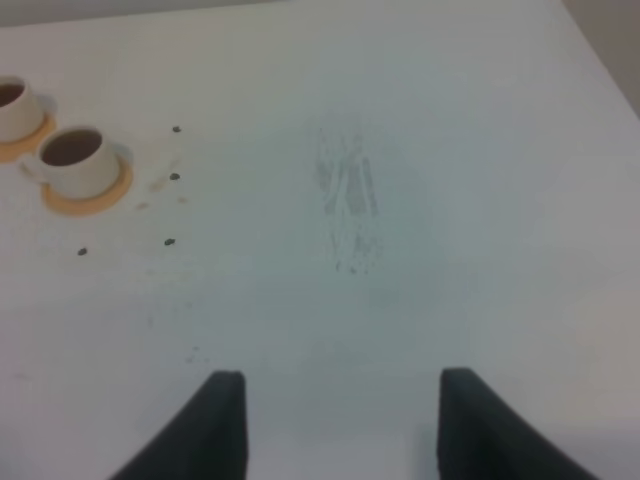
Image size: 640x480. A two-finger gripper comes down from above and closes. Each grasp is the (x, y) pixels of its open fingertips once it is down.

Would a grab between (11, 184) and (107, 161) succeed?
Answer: No

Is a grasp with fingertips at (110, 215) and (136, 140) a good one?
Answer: No

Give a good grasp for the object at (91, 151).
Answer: [[22, 184], [129, 164]]

